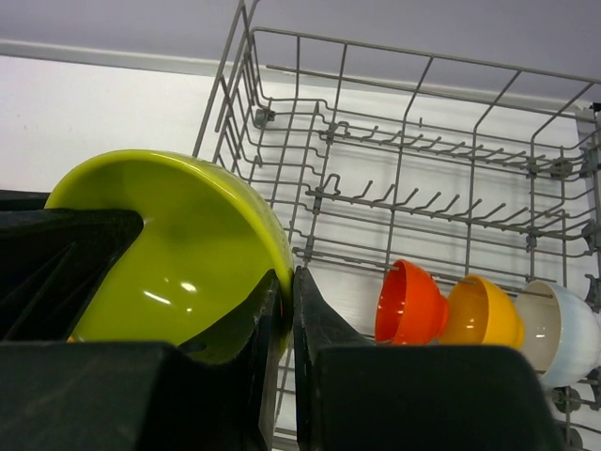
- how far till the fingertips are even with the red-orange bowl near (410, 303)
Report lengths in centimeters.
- 10.2 cm.
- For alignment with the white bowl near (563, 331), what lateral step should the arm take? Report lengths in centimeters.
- Right 26.7 cm.
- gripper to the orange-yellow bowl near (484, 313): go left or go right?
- Right.
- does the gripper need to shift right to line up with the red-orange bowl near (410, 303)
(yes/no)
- Yes.
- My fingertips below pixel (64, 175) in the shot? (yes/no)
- Yes.
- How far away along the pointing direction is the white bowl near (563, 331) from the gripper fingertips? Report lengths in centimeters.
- 7.4 cm.
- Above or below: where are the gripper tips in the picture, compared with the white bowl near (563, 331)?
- Above.
